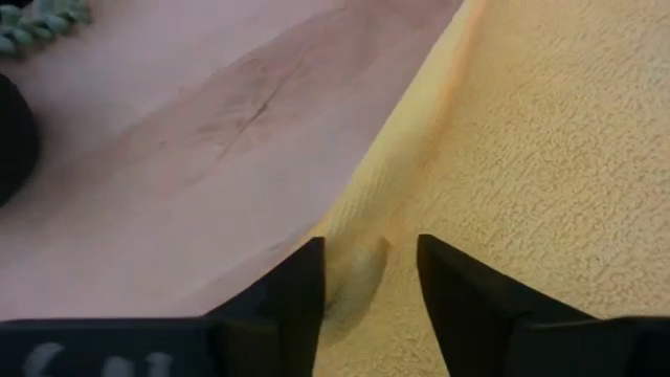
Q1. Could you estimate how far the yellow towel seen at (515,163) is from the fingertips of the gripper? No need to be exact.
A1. 8 cm

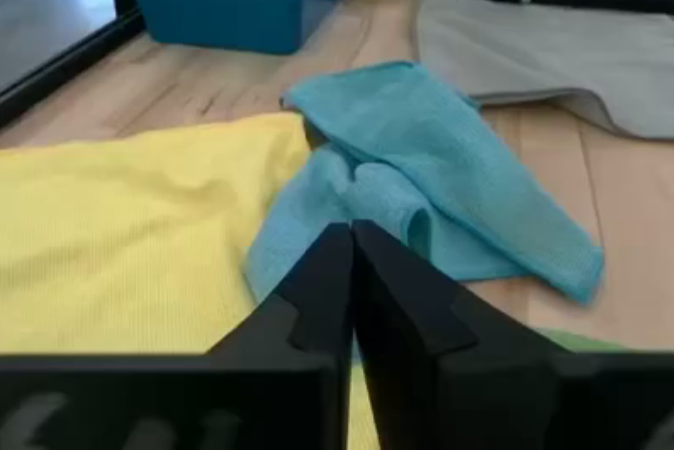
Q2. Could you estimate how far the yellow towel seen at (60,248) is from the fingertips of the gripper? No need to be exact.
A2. 27 cm

